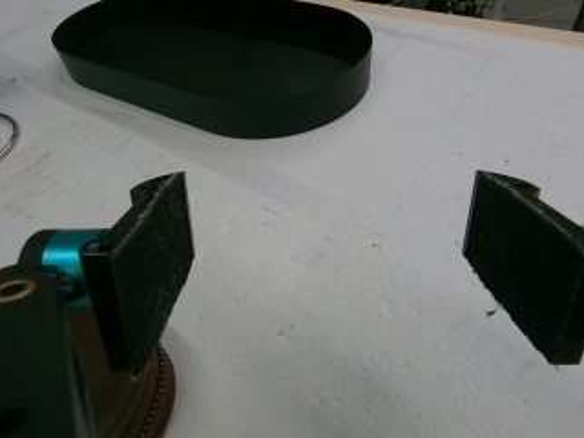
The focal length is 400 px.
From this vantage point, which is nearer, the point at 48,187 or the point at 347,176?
the point at 347,176

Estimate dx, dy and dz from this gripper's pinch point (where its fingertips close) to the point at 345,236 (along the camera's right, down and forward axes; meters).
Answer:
(0.017, 0.002, 0.091)

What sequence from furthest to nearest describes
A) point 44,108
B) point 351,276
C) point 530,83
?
1. point 44,108
2. point 530,83
3. point 351,276

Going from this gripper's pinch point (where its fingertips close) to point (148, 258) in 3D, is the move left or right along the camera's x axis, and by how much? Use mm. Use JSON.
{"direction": "left", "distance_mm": 41}

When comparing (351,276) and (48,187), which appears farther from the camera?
(48,187)

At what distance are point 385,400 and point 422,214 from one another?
98 mm

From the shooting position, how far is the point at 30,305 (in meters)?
0.061

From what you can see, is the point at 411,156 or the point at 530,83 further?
the point at 530,83

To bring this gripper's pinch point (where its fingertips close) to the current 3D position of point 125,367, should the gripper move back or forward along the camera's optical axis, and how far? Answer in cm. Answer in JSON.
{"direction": "back", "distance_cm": 3.4}

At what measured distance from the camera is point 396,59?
32.0 centimetres

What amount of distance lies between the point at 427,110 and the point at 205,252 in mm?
177

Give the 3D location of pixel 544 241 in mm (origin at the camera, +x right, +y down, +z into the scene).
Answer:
(52, 5, 81)

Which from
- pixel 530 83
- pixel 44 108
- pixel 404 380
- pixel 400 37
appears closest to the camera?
pixel 404 380

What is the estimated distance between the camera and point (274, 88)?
30.6cm

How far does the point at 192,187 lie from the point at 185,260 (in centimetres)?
13.6

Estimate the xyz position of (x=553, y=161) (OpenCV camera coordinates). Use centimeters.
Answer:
(15.0, -3.3, 22.4)

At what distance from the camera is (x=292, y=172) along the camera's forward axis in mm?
239

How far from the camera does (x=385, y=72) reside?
30.9 centimetres

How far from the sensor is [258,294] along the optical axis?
185 millimetres

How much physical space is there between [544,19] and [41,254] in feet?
7.180

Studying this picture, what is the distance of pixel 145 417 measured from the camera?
5.28 inches

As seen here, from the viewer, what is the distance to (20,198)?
248 millimetres

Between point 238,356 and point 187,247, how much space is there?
72 millimetres

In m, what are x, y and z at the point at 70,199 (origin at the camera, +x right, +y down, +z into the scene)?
(-0.135, -0.012, 0.243)

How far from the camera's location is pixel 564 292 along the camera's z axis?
7.5 cm

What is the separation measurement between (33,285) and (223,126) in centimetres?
21.2

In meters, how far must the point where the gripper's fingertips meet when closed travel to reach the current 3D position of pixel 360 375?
0.072
